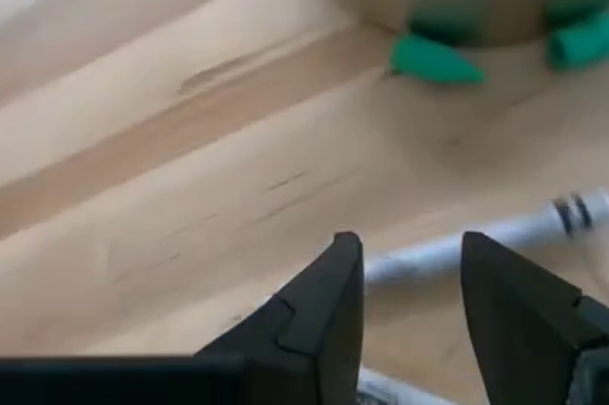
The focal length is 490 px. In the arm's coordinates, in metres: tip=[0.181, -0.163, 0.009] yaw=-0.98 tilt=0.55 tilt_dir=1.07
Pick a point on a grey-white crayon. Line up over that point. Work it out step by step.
Grey-white crayon: pixel (536, 226)
Going straight down, the gripper lands at: (436, 248)
Gap right in the picture: about 0.026 m
Gap up in the picture: about 0.006 m
Picture right, in the arm's axes = (cos(yaw), sin(yaw)) = (cos(-0.98), sin(-0.98)) = (0.557, -0.830)
Picture up, in the arm's axes = (-sin(yaw), cos(yaw)) = (0.830, 0.557)
Move = gap right * picture right + gap up * picture up = 0.026 * (0.557, -0.830) + 0.006 * (0.830, 0.557) = (0.019, -0.018) m
Target = tip + move = (0.181, -0.163) + (0.019, -0.018) = (0.200, -0.181) m
Distance to move = sqrt(0.019^2 + (-0.018)^2) = 0.026 m
Lined up before moving (within 0.02 m)? 0.026 >= 0.02, so no
